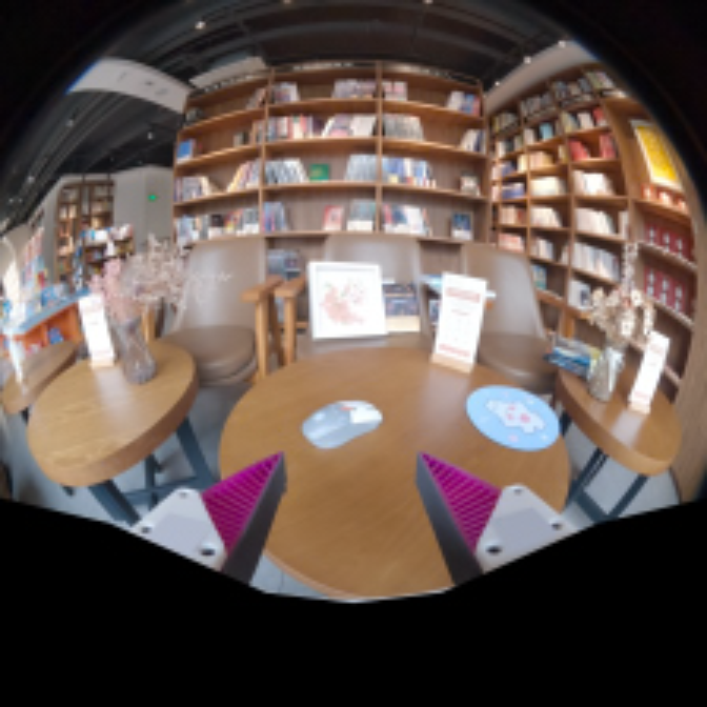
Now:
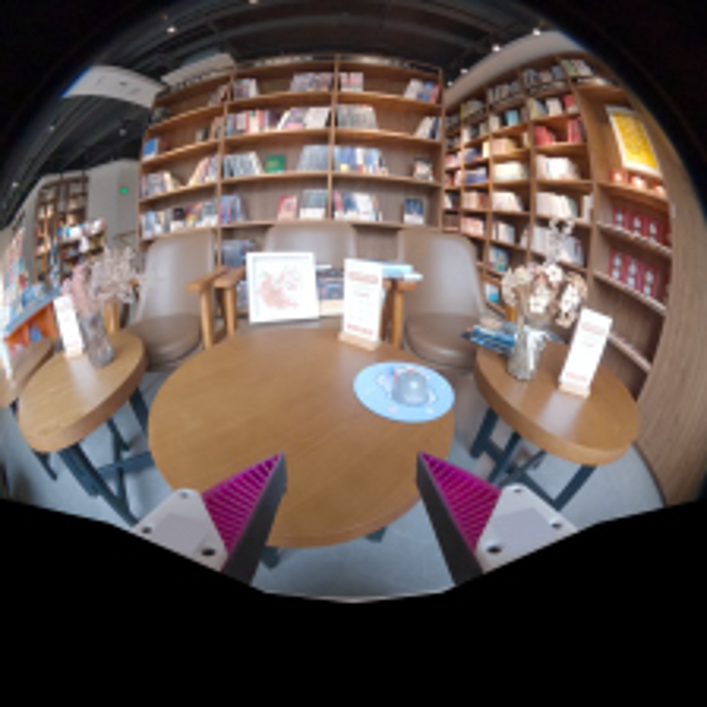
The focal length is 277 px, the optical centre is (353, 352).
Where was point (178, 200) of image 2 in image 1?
[216, 206]
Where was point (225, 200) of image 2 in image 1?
[268, 208]
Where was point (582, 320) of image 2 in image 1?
[650, 341]
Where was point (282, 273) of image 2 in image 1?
[347, 285]
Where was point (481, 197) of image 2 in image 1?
[519, 212]
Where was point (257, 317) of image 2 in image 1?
[320, 332]
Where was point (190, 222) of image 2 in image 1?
[230, 229]
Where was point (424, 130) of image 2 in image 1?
[468, 143]
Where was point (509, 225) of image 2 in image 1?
[548, 241]
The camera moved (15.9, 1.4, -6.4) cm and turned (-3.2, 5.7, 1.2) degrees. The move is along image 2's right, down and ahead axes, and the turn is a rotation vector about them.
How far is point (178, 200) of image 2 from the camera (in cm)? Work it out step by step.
Same point in image 1: (216, 206)
Lens distortion: too large to triangulate
Estimated depth ≈ 176.7 cm
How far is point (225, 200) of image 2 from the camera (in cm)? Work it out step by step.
Same point in image 1: (268, 208)
Lens distortion: too large to triangulate
Estimated depth ≈ 172.2 cm
